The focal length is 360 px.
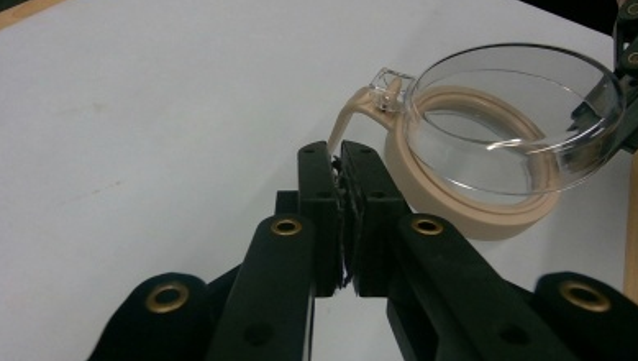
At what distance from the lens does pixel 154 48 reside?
0.300m

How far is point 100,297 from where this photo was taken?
18.8 cm

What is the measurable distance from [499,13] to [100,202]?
1.519ft

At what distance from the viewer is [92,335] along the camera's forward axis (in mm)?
179

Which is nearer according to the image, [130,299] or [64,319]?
[130,299]

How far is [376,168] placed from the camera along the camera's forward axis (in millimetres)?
100

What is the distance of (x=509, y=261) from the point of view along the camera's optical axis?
0.246 meters

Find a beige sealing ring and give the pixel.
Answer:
(486, 215)

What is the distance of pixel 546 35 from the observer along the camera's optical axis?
1.374ft

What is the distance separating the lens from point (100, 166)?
0.756 ft

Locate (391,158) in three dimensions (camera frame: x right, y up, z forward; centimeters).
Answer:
(3.3, 1.0, 16.4)

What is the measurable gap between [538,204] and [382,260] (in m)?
0.109

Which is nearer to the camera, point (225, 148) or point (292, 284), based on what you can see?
point (292, 284)

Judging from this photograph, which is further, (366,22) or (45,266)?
(366,22)

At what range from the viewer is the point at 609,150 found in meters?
0.158

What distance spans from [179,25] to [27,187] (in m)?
0.191

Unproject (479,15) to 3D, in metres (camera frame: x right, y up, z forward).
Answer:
(0.188, 0.193, 0.418)

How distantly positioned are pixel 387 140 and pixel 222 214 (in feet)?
0.387
